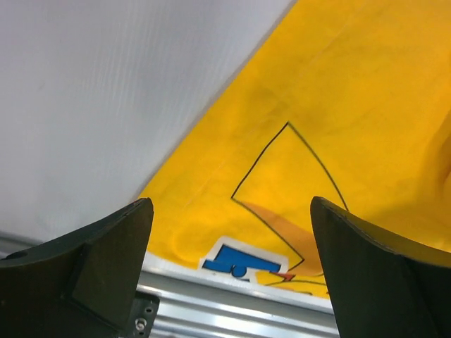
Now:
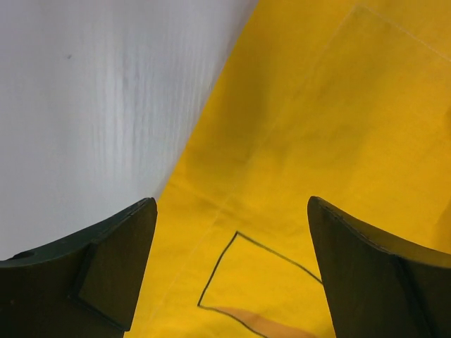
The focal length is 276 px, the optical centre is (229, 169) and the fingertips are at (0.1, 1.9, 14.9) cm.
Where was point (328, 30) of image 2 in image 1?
out of view
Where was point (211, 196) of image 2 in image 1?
[273, 86]
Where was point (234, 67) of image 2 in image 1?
out of view
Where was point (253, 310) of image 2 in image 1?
[275, 211]
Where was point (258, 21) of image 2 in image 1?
out of view
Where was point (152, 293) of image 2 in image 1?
[194, 179]
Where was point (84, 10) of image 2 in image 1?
out of view
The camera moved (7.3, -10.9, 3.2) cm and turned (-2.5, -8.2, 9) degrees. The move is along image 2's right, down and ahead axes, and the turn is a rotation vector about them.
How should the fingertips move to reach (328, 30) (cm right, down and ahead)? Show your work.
In image 1: out of view, so can't triangulate
Depth by eye ≈ 14.6 cm
Right of the camera = (x − centre x) × depth ÷ focal length = (328 − 229) × 14.6 ÷ 276 = 5.2 cm
Down from the camera = (y − centre y) × depth ÷ focal length = (30 − 169) × 14.6 ÷ 276 = -7.4 cm
Offset = (right, down, depth) − fingertips = (5.2, -7.4, 14.6) − (0.1, 1.9, 14.9) = (5.1, -9.3, -0.3) cm
Between the fingers? no
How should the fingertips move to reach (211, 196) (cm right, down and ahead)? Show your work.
In image 1: (273, 86)
Lens distortion: small
With the camera's turn undone = (273, 86) rotated by (2.5, 8.2, -9) degrees = (300, 61)
Disparity in y = 61 − 196 = -135 px
Pixels from centre = 61 − 169 = -108 px
Depth = (focal length × move down − pixels from centre × move ahead) ÷ disparity = (276 × (-10.9) − (-108) × 3.2) ÷ (-135) = (-3008.4 − (-345.6)) ÷ (-135) = -2662.8 ÷ (-135) = 19.7 cm
Right of the camera = (x − centre x) × depth ÷ focal length = (211 − 229) × 19.7 ÷ 276 = -1.3 cm
Down from the camera = (y − centre y) × depth ÷ focal length = (196 − 169) × 19.7 ÷ 276 = 1.9 cm
Offset = (right, down, depth) − fingertips = (-1.3, 1.9, 19.7) − (0.1, 1.9, 14.9) = (-1.4, 0.0, 4.8) cm
Between the fingers? no
